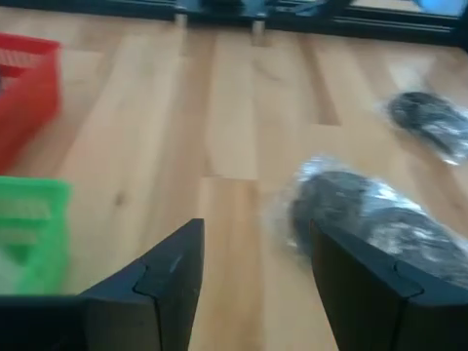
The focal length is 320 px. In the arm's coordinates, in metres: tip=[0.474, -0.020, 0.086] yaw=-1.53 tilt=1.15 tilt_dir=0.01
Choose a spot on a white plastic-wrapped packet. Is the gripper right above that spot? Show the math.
White plastic-wrapped packet: pixel (450, 128)
Spot straight below the gripper: (241, 332)
Gap right in the picture: about 0.209 m
Gap up in the picture: about 0.191 m
Picture right, in the arm's axes = (cos(yaw), sin(yaw)) = (cos(-1.53), sin(-1.53)) = (0.041, -0.999)
Picture up, in the arm's axes = (-sin(yaw), cos(yaw)) = (0.999, 0.041)
Move = gap right * picture right + gap up * picture up = 0.209 * (0.041, -0.999) + 0.191 * (0.999, 0.041) = (0.199, -0.201) m
New position = tip + move = (0.474, -0.020) + (0.199, -0.201) = (0.673, -0.221) m
Distance to move = sqrt(0.199^2 + (-0.201)^2) = 0.283 m
Lined up (within 0.02 m)? 0.283 >= 0.02, so no
